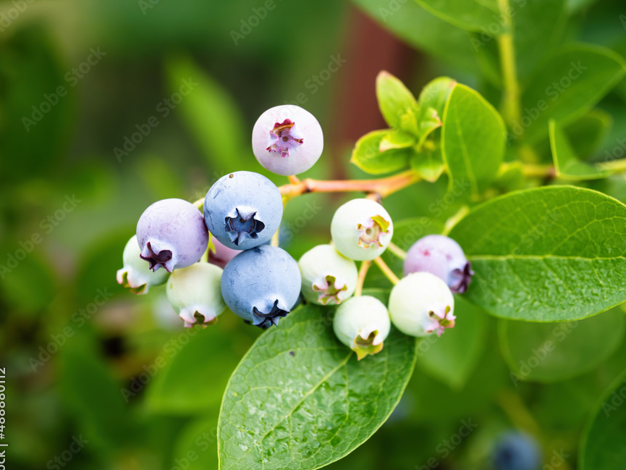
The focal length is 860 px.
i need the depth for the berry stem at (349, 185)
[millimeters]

150 mm.

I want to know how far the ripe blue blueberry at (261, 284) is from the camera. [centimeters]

13.5 cm.

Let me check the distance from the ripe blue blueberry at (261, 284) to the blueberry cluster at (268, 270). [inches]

0.1 in.

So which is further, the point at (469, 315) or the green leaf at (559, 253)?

The point at (469, 315).

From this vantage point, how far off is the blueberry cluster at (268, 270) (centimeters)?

13.5 cm.

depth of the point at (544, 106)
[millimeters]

196 mm.

